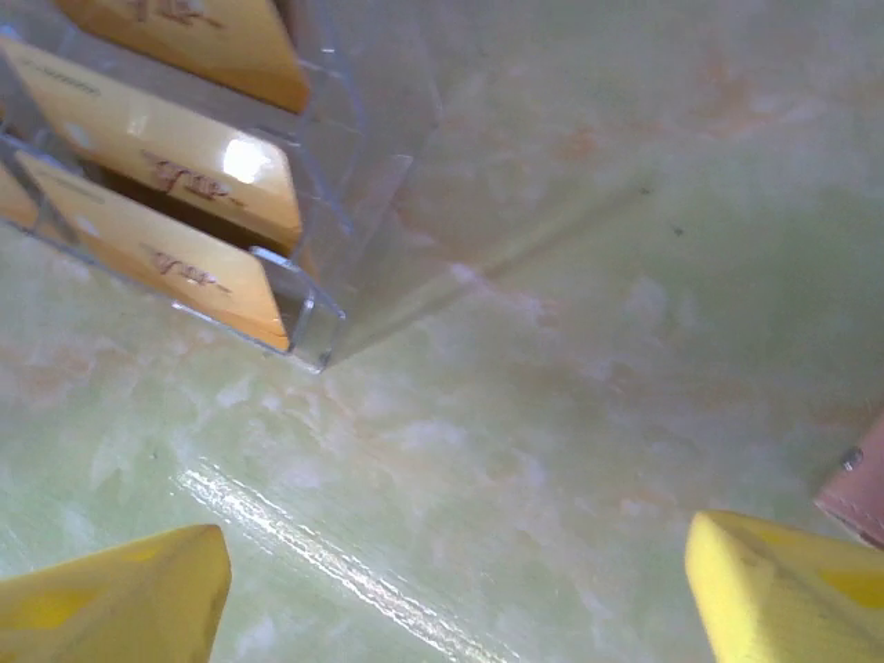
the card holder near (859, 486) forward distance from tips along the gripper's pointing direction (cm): 6
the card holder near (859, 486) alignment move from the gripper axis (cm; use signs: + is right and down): [12, 4]
